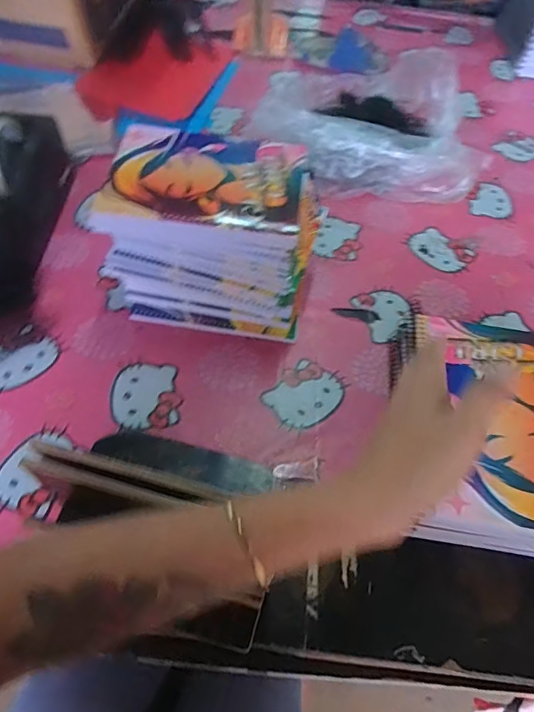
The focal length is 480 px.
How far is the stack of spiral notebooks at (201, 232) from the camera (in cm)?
53.8
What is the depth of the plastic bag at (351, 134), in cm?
71.9
